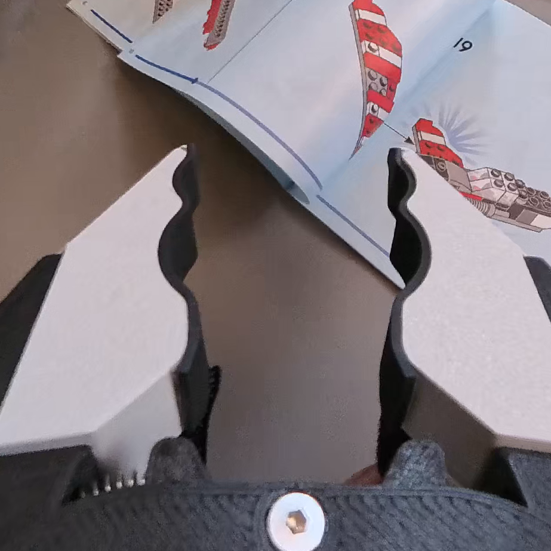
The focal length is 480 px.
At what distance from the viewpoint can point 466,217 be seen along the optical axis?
0.332ft

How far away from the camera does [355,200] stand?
0.632ft

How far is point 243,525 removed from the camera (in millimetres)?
56

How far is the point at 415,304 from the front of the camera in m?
0.083

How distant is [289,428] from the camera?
0.187 metres

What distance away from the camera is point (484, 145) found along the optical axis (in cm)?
18.4

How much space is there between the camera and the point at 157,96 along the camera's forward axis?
22.9 centimetres

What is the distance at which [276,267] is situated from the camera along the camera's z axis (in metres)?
0.199
